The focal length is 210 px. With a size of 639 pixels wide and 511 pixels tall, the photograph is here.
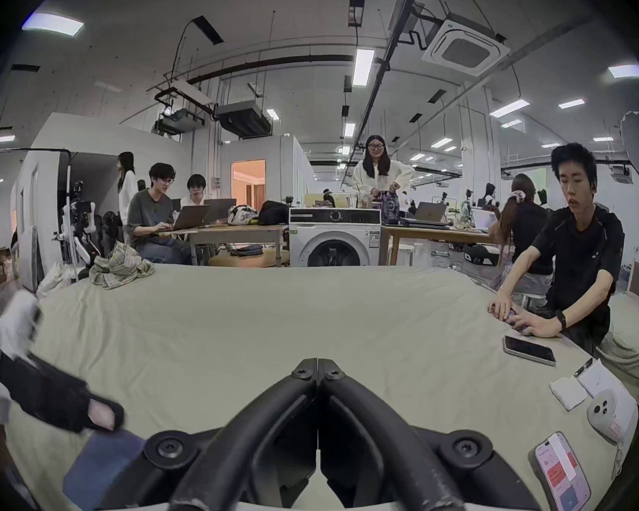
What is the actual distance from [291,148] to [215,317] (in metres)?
6.22

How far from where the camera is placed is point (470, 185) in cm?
497.6

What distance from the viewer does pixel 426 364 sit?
1.077 ft

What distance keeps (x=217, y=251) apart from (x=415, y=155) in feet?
26.17

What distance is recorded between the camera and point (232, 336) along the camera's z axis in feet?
1.36

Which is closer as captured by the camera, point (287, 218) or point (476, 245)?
point (287, 218)

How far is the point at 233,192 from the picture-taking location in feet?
19.75

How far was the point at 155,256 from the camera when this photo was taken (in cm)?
133.5

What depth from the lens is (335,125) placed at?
699.1cm

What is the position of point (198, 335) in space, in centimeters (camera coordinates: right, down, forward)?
(-27.2, 17.6, 40.7)

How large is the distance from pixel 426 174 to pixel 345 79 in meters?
4.43

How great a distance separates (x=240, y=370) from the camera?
31.8cm

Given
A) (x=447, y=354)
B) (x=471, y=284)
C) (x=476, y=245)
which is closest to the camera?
(x=447, y=354)

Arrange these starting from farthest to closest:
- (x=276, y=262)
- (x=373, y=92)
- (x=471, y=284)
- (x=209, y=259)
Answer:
(x=373, y=92)
(x=209, y=259)
(x=276, y=262)
(x=471, y=284)

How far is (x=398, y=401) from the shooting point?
253mm

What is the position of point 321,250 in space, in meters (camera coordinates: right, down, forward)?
(0.011, -0.033, 1.392)

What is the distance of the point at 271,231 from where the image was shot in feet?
4.69

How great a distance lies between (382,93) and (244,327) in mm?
7944

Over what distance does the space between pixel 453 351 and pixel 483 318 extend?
0.23 meters

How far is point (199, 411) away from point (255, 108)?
5743 millimetres

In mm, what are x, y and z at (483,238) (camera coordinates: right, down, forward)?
(1138, -137, 1206)

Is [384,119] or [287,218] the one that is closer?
[287,218]

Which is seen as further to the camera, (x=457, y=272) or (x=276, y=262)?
(x=276, y=262)
